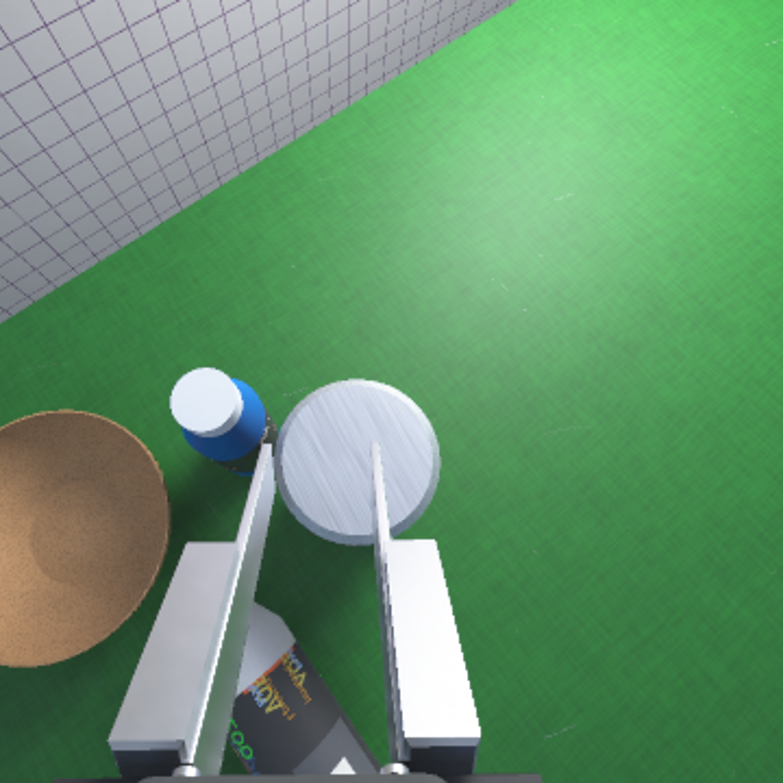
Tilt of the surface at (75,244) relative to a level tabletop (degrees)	90
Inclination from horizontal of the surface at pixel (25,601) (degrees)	35
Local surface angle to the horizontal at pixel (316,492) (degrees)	0
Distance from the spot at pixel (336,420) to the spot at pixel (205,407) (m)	0.059
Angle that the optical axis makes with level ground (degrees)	73
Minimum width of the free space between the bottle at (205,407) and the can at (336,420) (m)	0.016
